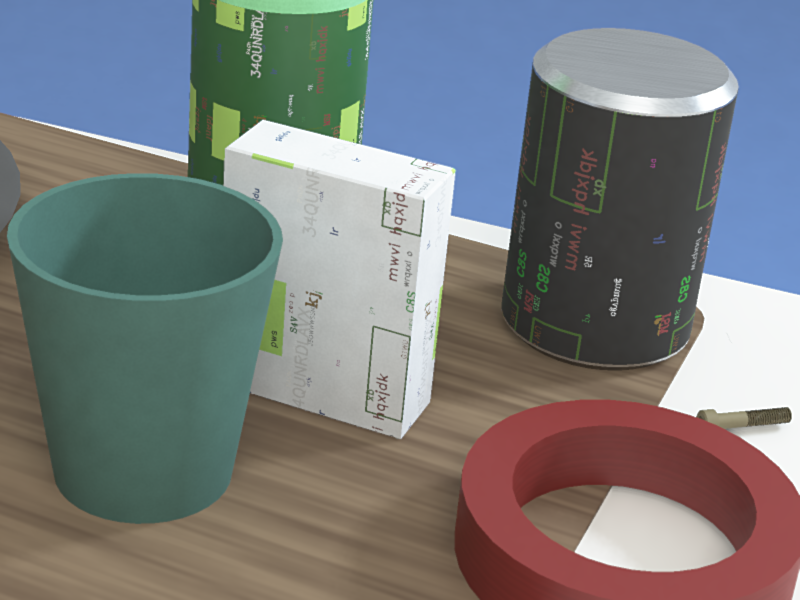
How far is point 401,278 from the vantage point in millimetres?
567

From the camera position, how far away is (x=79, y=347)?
504 millimetres

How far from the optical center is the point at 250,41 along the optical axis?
0.601 m

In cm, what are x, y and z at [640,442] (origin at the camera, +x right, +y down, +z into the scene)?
(7.9, 4.7, 57.4)

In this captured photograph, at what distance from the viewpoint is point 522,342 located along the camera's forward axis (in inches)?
26.01

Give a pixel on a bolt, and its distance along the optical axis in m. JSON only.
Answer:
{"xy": [746, 417], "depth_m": 0.619}

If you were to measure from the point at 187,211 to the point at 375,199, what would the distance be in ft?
0.201

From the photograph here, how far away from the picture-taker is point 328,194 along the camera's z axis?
56.4 centimetres

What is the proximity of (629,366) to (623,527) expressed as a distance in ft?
0.303

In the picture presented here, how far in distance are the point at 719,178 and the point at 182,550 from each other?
23.9cm

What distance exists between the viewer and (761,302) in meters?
0.709

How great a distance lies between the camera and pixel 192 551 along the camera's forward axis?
534 millimetres

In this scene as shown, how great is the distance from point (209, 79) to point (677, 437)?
207mm

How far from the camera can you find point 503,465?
21.50 inches

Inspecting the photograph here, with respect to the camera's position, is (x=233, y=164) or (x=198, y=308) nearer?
(x=198, y=308)

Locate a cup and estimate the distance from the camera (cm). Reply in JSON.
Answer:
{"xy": [143, 358], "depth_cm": 50.3}

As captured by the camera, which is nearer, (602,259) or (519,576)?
(519,576)

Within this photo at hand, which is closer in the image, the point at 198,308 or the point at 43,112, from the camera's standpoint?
the point at 198,308

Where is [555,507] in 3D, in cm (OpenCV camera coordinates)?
(5.1, 6.8, 57.0)
